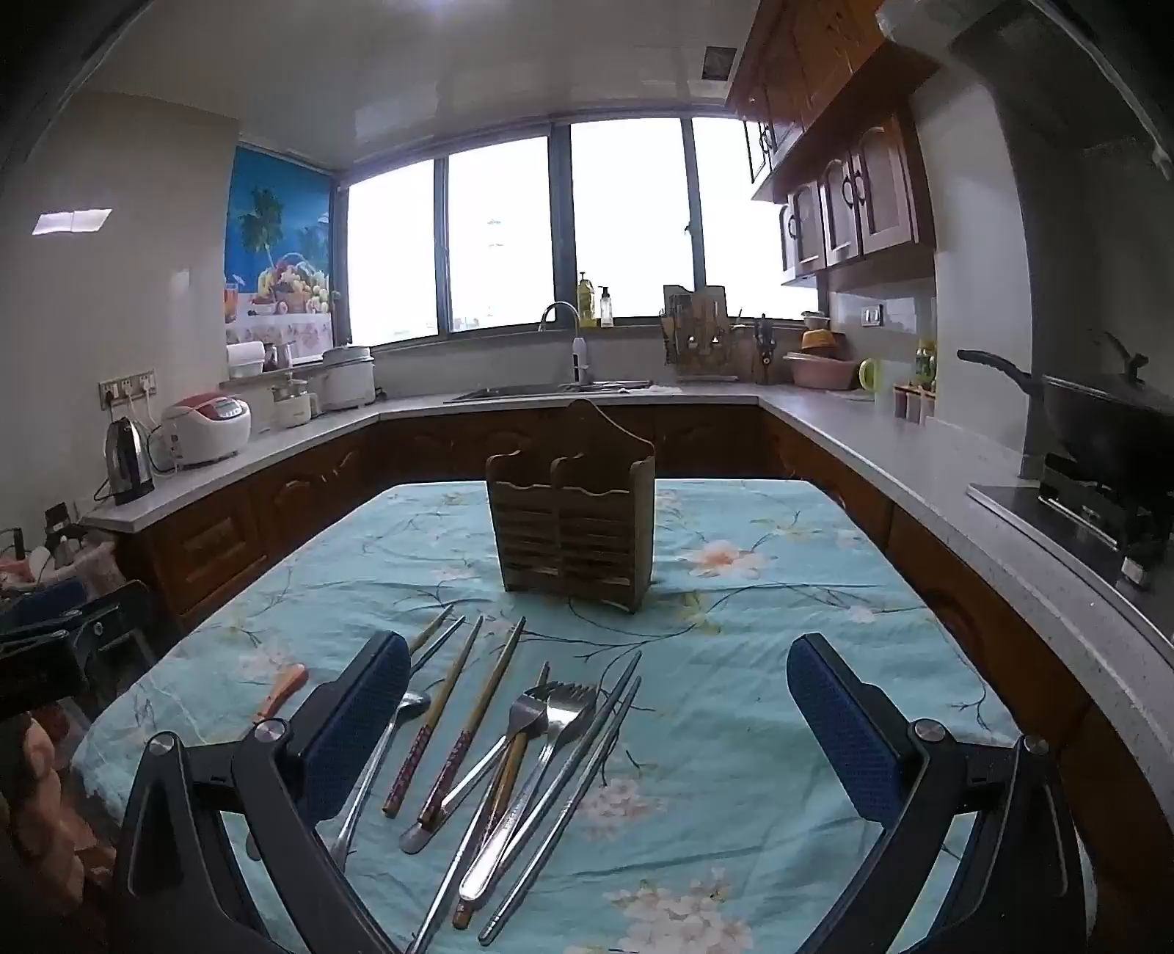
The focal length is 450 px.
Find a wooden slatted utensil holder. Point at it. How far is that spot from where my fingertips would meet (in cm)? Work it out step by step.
Where the fingertips would meet: at (600, 627), depth ~ 12.9 cm
Wooden slatted utensil holder: at (572, 501), depth ~ 37.5 cm
Forward = object depth - fingertip depth = 37.5 - 12.9 = 24.6 cm
Right of the fingertips ~ -2.1 cm
Down from the fingertips ~ -3.7 cm
Straight-line distance = sqrt(forward**2 + right**2 + down**2) = sqrt(24.6**2 + (-2.1)**2 + (-3.7)**2) = 25.0 cm
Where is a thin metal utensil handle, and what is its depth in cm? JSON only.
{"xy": [544, 849], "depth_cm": 17.9}
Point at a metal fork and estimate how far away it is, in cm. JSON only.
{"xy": [572, 704], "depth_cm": 28.3}
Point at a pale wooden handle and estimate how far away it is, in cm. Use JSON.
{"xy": [291, 677], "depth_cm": 28.5}
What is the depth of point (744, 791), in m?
0.20
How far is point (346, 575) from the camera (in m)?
0.46
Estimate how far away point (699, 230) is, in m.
1.75
